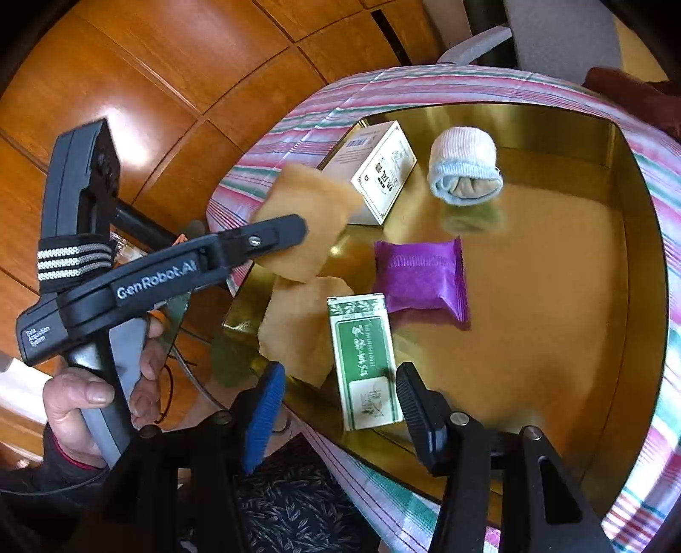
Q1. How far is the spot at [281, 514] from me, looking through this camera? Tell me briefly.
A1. The distance from the camera to the spot at [281, 514] is 183 millimeters.

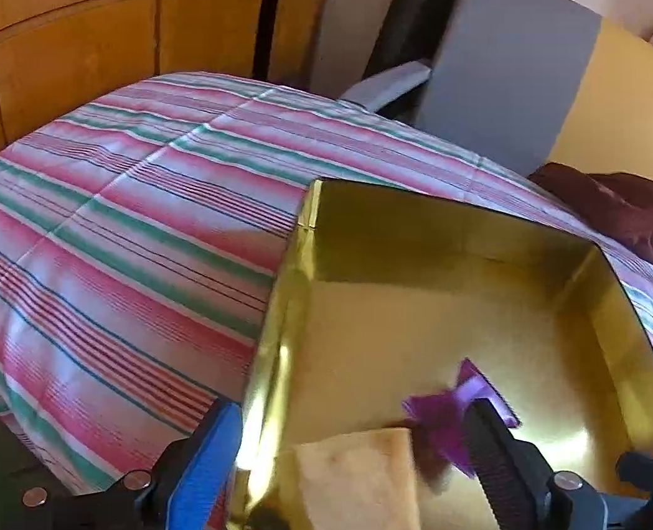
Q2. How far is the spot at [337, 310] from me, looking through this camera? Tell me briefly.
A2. The distance from the camera to the spot at [337, 310] is 267 millimeters.

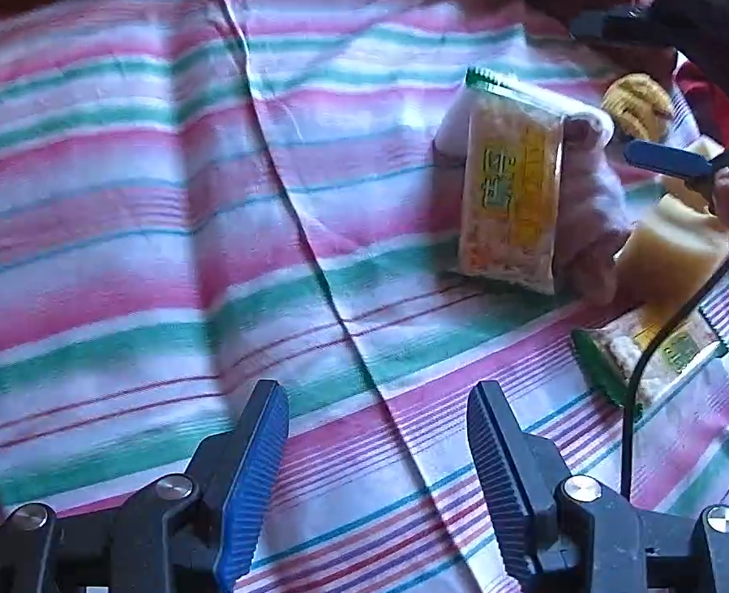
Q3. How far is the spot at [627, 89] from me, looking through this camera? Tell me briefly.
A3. The distance from the camera to the spot at [627, 89] is 334 millimeters.

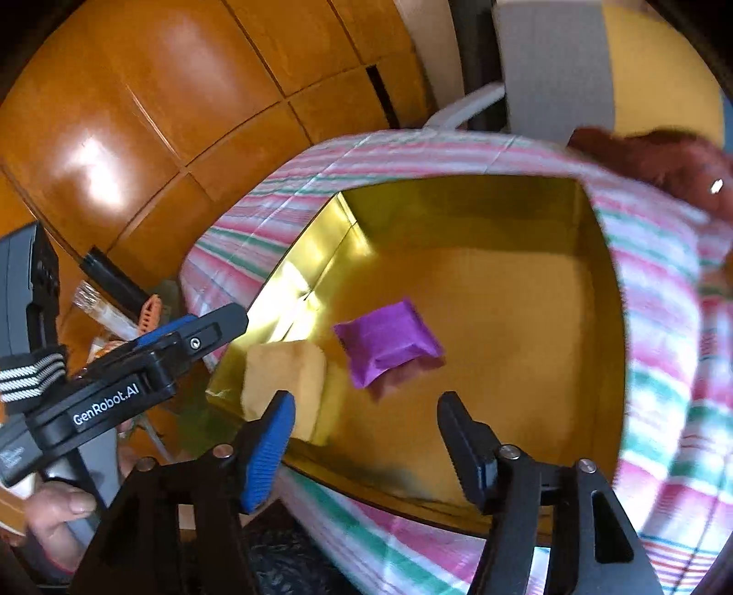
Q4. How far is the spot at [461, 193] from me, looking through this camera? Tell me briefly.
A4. The distance from the camera to the spot at [461, 193] is 250 millimeters.

